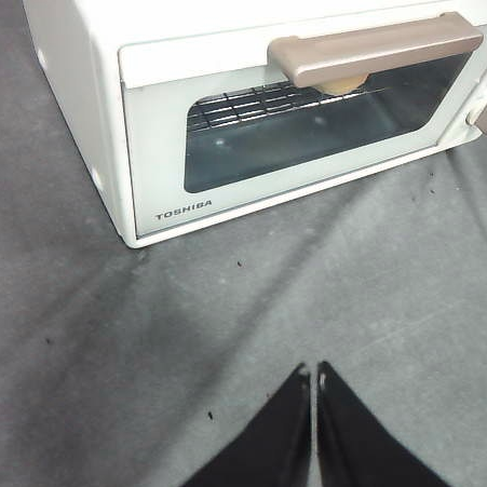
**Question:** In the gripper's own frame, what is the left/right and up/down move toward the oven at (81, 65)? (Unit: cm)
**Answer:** left by 11.9 cm, up by 7.6 cm

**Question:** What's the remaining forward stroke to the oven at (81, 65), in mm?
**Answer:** 163 mm

